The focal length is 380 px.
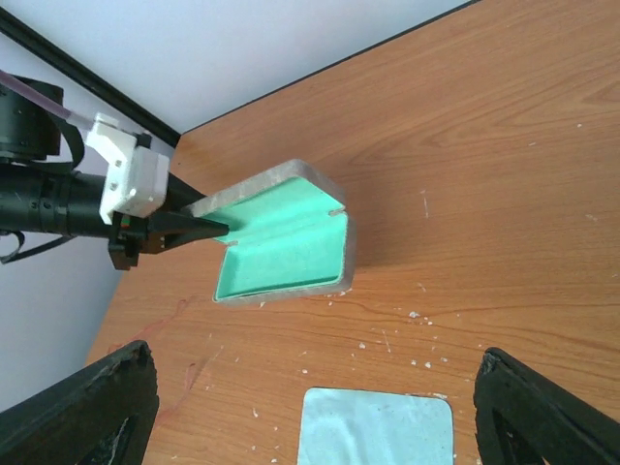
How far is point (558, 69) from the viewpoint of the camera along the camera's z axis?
34.4 cm

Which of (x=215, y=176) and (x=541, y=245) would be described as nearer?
(x=541, y=245)

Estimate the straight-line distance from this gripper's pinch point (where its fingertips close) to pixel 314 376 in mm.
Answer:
288

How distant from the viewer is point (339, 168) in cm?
47.5

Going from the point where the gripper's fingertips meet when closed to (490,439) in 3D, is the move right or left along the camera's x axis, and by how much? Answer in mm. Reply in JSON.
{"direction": "right", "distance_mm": 41}

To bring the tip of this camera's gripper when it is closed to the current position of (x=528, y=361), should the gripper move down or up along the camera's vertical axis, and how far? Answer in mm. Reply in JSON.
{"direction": "down", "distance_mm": 58}

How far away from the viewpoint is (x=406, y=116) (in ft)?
1.444

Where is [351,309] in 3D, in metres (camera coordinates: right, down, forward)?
(0.041, 0.077, 0.371)

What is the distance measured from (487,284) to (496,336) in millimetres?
42

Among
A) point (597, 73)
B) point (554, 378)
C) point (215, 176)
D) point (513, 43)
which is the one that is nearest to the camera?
point (554, 378)

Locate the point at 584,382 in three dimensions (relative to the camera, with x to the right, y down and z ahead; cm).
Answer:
(17.4, 9.6, 23.6)

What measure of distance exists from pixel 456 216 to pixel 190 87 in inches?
24.45

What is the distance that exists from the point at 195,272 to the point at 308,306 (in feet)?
0.801

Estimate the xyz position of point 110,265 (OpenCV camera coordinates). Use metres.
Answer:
(-0.422, 0.075, 0.801)

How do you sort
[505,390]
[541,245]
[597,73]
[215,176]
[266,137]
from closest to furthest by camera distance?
1. [505,390]
2. [541,245]
3. [597,73]
4. [266,137]
5. [215,176]

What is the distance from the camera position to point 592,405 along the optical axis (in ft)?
0.753

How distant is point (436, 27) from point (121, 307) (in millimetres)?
672

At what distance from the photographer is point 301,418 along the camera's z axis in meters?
0.352

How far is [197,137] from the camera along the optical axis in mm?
811

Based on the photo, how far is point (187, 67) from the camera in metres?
0.707

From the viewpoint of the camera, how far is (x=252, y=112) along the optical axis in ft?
2.290

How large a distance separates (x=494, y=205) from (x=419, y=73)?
0.218 m

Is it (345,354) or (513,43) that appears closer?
(345,354)

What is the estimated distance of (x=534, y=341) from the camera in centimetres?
26.3

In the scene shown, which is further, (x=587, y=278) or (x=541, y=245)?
(x=541, y=245)

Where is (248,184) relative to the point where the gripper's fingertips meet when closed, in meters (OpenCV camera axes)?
(-0.052, -0.071, 0.221)

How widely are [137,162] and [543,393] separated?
0.903 feet
